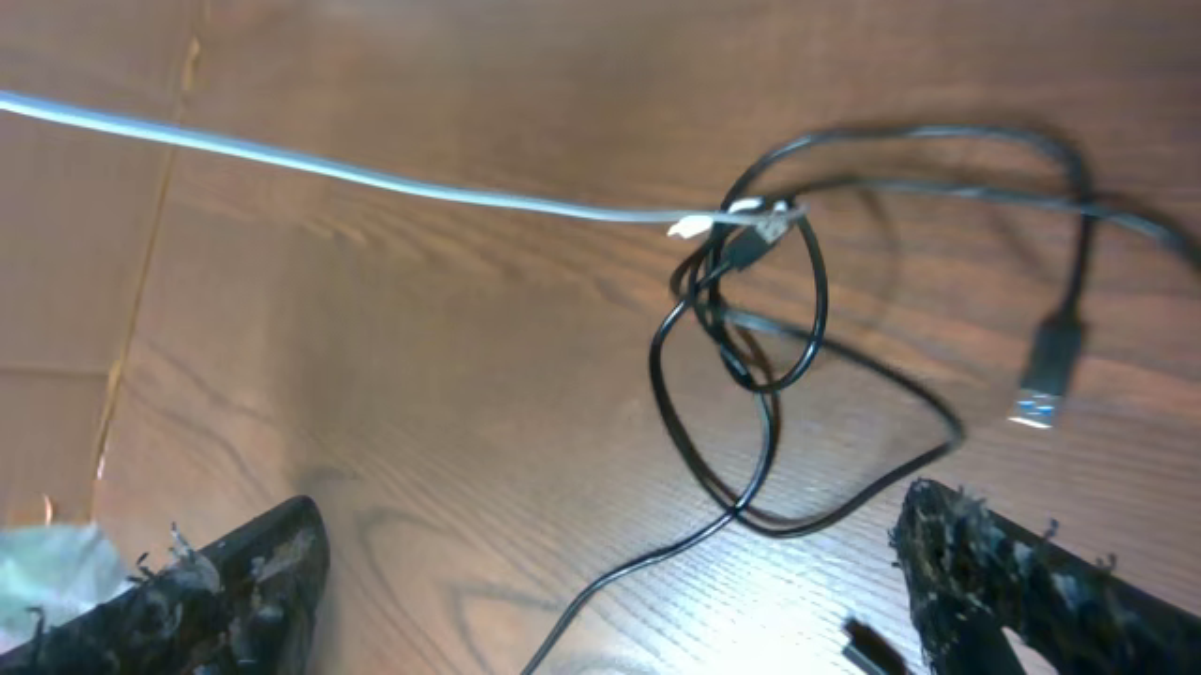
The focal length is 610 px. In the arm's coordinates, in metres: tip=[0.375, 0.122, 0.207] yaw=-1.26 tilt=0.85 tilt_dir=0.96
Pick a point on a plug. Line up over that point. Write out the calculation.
Plug: pixel (1057, 349)
Going straight down, the gripper lands at: (874, 502)
Offset right in the image ≈ 0.073 m
Offset up in the image ≈ 0.060 m
Image right, in the arm's axes = (cos(yaw), sin(yaw)) = (cos(-1.26), sin(-1.26)) = (0.306, -0.952)
Image up, in the arm's axes = (-sin(yaw), cos(yaw)) = (0.952, 0.306)
Move = offset right × image right + offset up × image up = 0.073 × (0.306, -0.952) + 0.060 × (0.952, 0.306) = (0.079, -0.051) m
Target = tip + move = (0.375, 0.122) + (0.079, -0.051) = (0.454, 0.071) m
Length of the move = √(0.079² + (-0.051)²) = 0.094 m
Lined up before the move (within 0.02 m)? 0.094 ≥ 0.02, so no
